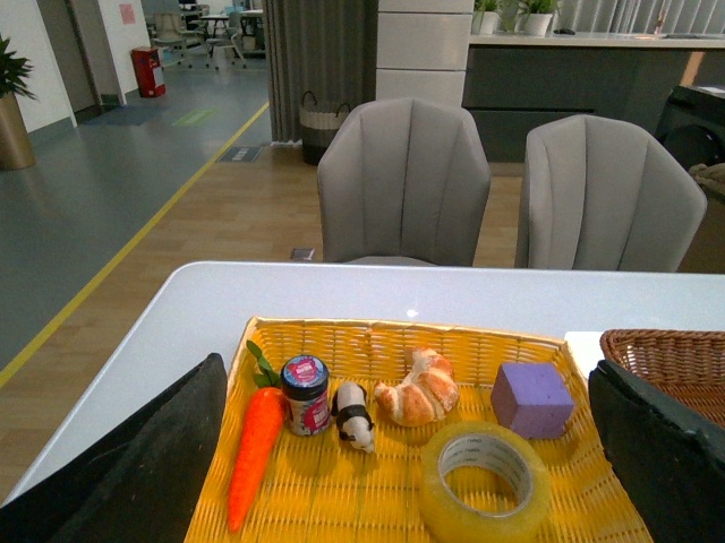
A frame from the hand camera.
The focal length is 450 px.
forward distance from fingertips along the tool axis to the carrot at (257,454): 20.9 centimeters
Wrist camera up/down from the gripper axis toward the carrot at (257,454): down
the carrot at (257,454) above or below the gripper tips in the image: below
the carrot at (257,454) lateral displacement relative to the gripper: 10.7 centimeters to the left
